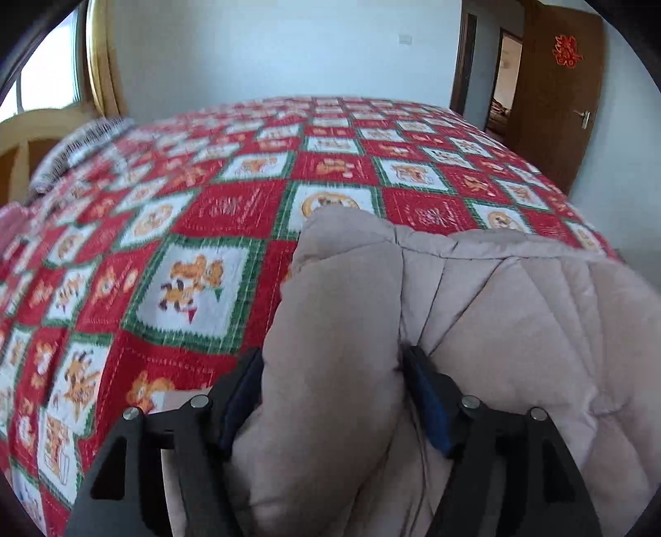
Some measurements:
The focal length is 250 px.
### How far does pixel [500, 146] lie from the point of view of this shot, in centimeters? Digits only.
48.7

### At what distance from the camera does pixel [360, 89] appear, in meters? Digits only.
1.434

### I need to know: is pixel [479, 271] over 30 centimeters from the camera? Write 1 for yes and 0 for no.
0

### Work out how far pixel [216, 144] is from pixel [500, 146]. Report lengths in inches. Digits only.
26.4

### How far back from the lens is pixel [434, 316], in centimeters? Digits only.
12.8

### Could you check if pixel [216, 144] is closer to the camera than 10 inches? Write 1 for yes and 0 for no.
0

